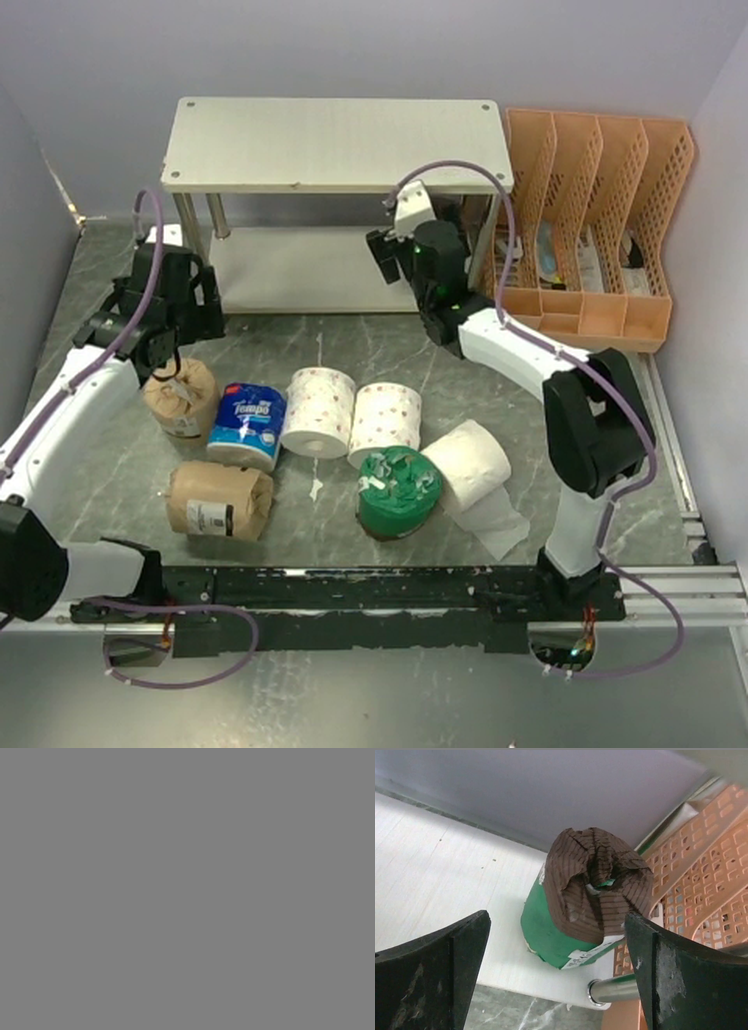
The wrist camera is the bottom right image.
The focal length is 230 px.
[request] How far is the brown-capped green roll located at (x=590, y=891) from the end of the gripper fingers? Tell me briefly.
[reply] Around 0.055 metres, I'd say.
